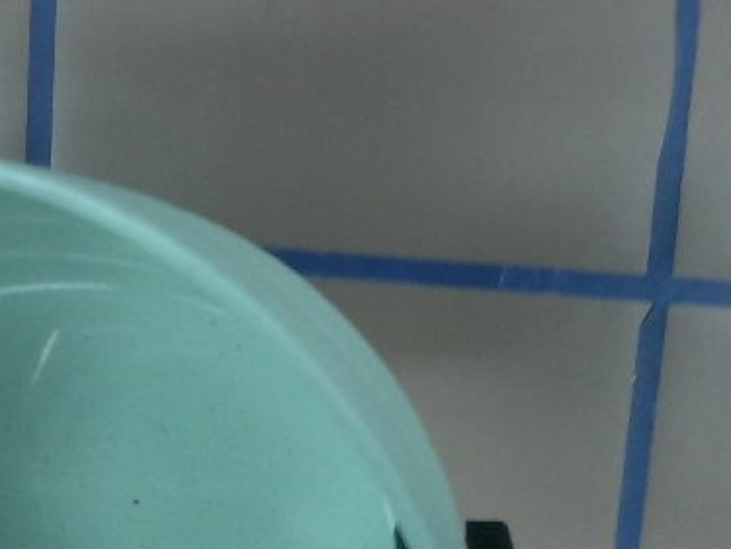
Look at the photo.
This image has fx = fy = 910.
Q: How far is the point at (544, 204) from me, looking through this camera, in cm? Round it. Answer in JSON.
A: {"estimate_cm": 35}
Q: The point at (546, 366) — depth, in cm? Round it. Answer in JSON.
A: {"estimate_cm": 36}
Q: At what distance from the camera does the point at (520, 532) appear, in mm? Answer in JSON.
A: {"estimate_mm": 363}
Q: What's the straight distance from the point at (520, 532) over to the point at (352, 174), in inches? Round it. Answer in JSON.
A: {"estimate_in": 6}
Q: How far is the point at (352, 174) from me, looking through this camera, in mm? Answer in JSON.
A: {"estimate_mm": 352}
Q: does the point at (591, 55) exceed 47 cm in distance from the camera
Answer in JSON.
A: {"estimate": false}
